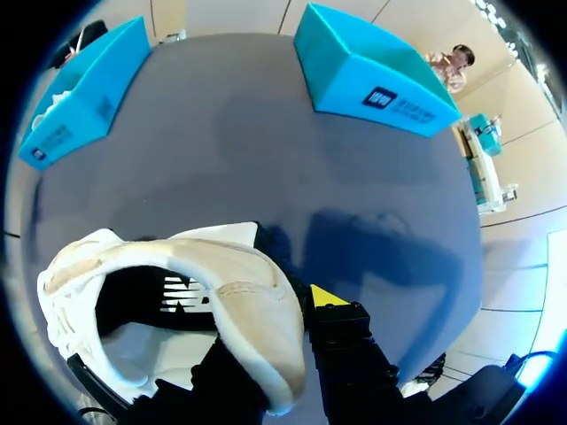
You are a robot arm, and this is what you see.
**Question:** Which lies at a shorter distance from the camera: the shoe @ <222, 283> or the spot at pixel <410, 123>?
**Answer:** The shoe @ <222, 283> is in front.

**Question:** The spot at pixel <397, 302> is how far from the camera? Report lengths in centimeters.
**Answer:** That's 28.3 cm.

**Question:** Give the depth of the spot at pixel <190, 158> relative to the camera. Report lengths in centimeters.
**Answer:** It's about 23.0 cm away.

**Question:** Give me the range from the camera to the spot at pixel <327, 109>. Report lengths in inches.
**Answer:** The depth is 11.7 in.

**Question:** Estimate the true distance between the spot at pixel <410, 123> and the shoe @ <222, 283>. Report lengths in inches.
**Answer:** ~18.6 in

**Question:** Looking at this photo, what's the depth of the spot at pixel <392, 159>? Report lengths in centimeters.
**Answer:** 33.4 cm or so.

